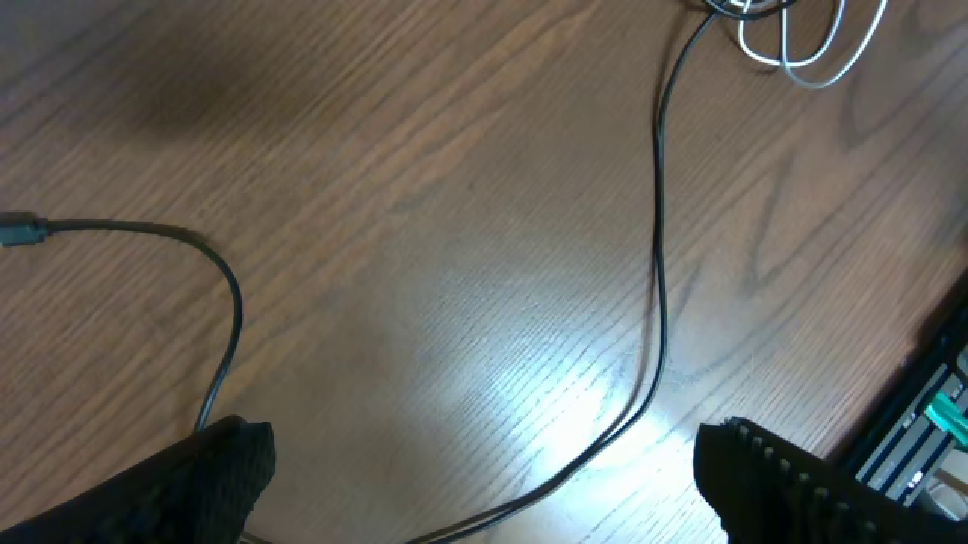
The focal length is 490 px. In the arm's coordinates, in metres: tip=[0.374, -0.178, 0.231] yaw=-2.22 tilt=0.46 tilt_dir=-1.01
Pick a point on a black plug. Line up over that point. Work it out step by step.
Black plug: pixel (21, 225)
Going straight down, the gripper lands at: (423, 311)
Offset right in the image ≈ -0.231 m
Offset up in the image ≈ 0.052 m
Image right, in the arm's axes = (cos(yaw), sin(yaw)) = (cos(-2.22), sin(-2.22)) = (-0.605, -0.797)
Image up, in the arm's axes = (-sin(yaw), cos(yaw)) = (0.797, -0.605)
Move = offset right × image right + offset up × image up = -0.231 × (-0.605, -0.797) + 0.052 × (0.797, -0.605) = (0.181, 0.153) m
Target = tip + move = (0.374, -0.178) + (0.181, 0.153) = (0.555, -0.025) m
Length of the move = √(0.181² + 0.153²) = 0.237 m
Lined up already (within 0.02 m)? 0.237 ≥ 0.02, so no
